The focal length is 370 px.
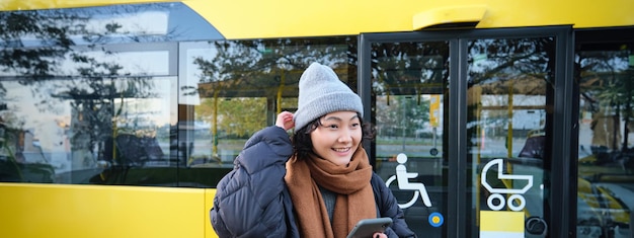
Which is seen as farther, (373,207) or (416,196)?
(416,196)

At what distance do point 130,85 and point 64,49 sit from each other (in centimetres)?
62

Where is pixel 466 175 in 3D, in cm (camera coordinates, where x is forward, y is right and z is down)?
(242, 99, 37)

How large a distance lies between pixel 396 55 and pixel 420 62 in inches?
6.7

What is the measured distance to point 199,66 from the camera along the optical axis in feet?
8.87

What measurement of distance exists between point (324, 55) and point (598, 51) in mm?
1762

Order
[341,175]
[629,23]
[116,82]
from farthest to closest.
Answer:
[116,82], [629,23], [341,175]

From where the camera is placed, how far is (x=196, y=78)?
271cm

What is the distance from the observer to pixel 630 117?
7.84 ft

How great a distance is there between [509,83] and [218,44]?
203 cm

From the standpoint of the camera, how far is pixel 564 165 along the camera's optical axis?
232 centimetres

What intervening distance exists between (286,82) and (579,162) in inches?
79.6

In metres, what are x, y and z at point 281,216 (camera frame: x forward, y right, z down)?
(1.09, -0.11, 0.29)

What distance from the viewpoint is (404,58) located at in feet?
8.20

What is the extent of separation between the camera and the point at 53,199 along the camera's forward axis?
9.32ft

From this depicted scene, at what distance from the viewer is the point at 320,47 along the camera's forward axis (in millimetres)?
2580

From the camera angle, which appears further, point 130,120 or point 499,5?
point 130,120

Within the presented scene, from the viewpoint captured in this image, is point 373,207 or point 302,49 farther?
point 302,49

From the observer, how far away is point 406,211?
2.47 m

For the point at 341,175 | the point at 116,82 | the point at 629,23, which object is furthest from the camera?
the point at 116,82

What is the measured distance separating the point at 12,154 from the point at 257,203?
3.08m

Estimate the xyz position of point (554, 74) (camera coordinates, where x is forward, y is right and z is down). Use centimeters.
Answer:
(235, 152, -28)

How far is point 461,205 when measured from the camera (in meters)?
2.43
